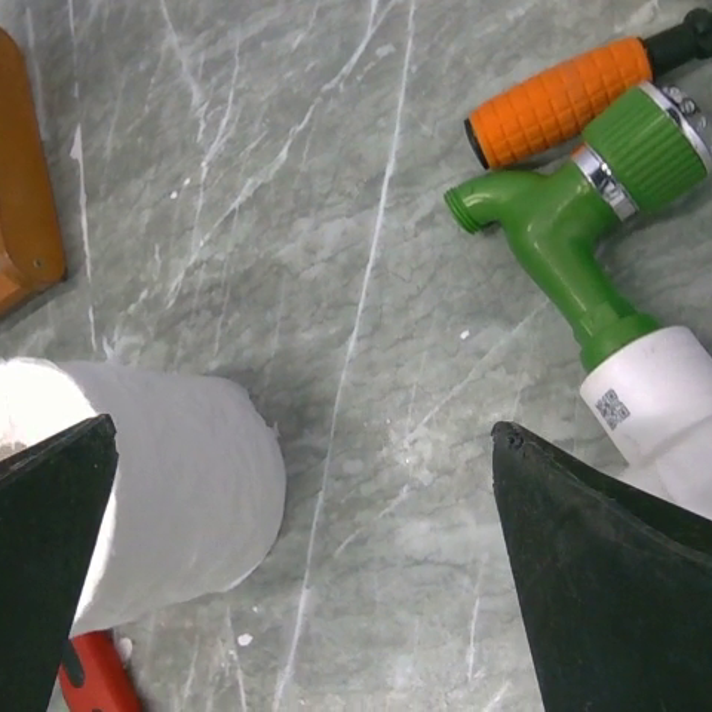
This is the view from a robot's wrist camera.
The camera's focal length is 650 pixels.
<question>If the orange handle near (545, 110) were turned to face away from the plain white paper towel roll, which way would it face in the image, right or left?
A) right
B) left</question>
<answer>A</answer>
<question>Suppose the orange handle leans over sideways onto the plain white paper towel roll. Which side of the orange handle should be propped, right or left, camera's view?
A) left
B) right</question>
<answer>A</answer>
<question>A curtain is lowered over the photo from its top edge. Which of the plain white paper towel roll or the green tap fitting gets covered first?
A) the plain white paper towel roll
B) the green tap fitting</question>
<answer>B</answer>
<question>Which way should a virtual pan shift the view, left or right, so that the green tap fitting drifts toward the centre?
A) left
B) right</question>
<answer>B</answer>
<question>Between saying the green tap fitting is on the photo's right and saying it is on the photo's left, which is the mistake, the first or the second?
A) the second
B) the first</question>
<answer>A</answer>
